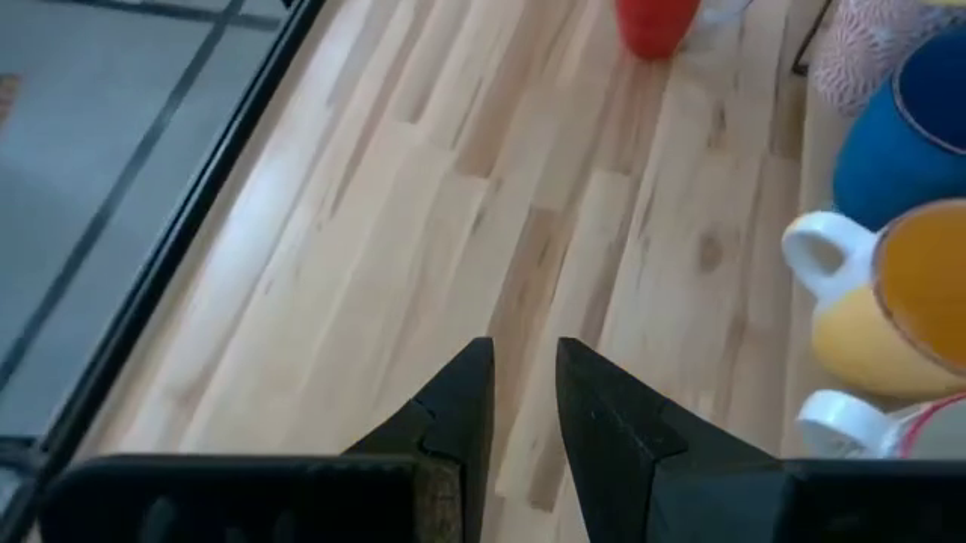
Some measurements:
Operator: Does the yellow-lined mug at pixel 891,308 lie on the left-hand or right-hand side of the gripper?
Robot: right
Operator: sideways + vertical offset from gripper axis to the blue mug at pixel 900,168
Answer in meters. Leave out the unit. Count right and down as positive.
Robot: [0.210, -0.021]
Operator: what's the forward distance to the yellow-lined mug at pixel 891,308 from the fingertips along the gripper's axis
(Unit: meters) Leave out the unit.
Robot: 0.103
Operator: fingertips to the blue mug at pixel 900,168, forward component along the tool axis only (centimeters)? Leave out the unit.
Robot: 16.6
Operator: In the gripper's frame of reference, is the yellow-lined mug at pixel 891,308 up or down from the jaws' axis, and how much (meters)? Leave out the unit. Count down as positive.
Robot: 0.032
